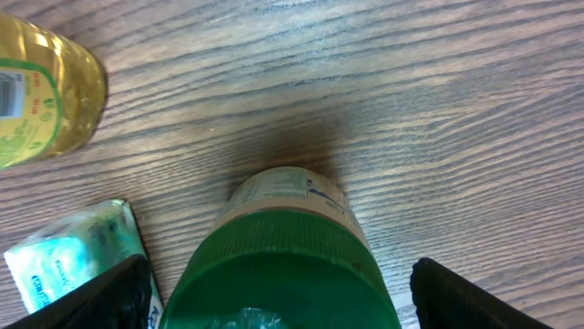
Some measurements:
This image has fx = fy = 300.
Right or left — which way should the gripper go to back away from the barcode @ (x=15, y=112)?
right

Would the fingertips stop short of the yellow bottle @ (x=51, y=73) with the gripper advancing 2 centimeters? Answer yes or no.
yes

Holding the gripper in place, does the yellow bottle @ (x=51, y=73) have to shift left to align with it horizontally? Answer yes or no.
no

